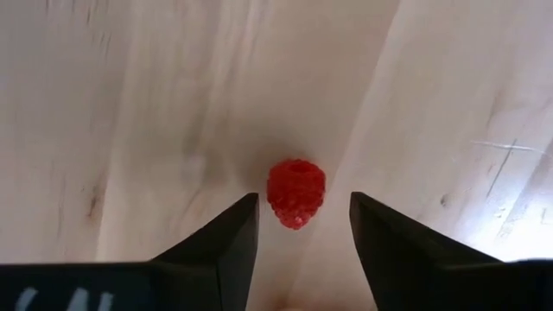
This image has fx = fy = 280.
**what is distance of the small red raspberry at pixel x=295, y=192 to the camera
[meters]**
0.108 m

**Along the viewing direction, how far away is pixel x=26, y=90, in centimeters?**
10.4 cm

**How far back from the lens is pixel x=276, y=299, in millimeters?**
139 mm

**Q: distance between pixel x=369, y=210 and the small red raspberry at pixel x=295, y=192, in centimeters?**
3.1 cm

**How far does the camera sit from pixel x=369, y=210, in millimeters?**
87 mm

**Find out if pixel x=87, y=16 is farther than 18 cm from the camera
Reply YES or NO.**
NO

